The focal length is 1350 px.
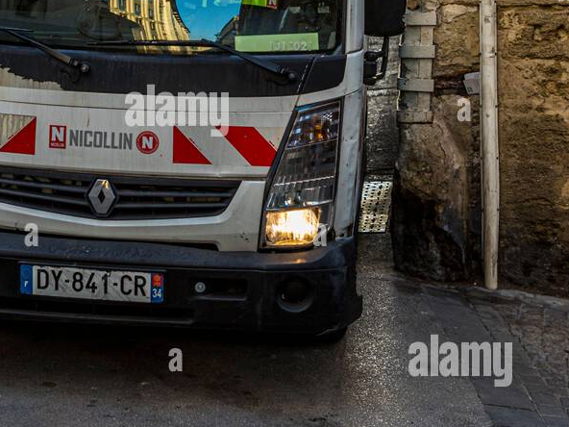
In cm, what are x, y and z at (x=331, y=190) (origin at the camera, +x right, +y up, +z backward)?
(18, 9, -538)

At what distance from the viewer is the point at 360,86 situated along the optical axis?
18.4 feet

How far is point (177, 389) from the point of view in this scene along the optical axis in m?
5.66

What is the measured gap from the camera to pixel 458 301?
752 centimetres

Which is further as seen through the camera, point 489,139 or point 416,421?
point 489,139

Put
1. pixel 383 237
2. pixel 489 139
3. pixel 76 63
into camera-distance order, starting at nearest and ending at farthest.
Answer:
pixel 76 63 < pixel 489 139 < pixel 383 237

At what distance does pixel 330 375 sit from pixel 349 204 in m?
0.92

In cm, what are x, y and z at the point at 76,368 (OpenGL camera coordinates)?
(-91, -68, -586)

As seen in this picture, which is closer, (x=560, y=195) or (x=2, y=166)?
(x=2, y=166)

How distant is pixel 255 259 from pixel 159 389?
810 millimetres

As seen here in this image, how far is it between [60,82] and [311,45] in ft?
3.31

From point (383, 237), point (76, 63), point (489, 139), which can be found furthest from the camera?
point (383, 237)

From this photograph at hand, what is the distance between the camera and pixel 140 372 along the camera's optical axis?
586cm

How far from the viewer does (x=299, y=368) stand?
241 inches

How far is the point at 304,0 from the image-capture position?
5.39 metres

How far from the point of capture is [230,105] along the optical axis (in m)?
5.18

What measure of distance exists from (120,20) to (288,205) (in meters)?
0.98

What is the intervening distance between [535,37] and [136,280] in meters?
3.50

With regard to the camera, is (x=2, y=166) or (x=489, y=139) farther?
(x=489, y=139)

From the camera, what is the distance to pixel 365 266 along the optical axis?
823 centimetres

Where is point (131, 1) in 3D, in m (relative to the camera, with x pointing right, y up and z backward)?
(-0.60, 0.83, -5.25)

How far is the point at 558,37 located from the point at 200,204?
3.25 metres

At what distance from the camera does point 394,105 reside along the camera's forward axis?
13.8 metres
